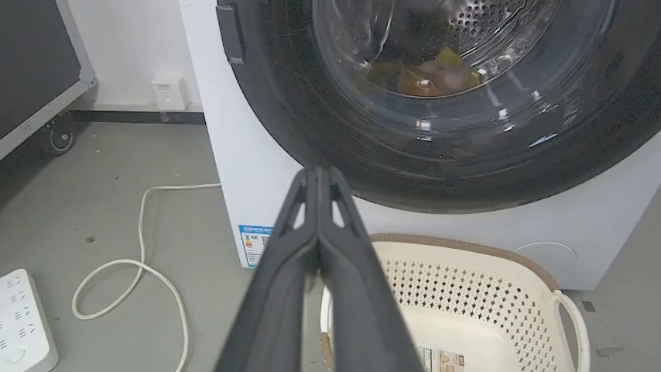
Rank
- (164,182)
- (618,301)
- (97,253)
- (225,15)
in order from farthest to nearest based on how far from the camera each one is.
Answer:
1. (164,182)
2. (97,253)
3. (618,301)
4. (225,15)

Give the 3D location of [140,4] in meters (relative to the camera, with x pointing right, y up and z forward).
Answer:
(-0.509, 0.485, 0.961)

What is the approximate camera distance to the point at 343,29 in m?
0.437

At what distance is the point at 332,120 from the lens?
0.459 meters

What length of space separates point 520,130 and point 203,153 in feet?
2.753

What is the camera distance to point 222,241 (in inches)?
31.53

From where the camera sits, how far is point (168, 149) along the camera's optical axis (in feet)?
3.557

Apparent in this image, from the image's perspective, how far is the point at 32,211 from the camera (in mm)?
911

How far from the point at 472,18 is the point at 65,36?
1088mm

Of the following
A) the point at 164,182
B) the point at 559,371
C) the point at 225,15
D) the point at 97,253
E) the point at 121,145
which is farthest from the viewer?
the point at 121,145

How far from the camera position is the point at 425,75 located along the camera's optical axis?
1.544ft

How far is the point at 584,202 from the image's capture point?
525 millimetres

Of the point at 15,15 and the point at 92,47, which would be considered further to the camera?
the point at 92,47

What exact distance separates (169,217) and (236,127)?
0.461 metres

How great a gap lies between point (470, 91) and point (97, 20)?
1.041 m

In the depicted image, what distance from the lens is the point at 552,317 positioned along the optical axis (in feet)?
1.650

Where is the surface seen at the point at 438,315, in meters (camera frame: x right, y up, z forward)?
(0.179, -0.215, 0.646)

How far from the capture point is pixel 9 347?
1.998ft

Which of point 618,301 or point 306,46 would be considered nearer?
point 306,46

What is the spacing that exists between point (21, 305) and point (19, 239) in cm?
24.3

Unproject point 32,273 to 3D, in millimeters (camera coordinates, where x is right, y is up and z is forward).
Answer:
(-611, -180, 766)

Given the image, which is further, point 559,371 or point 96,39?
point 96,39

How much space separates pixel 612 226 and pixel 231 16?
0.588 m
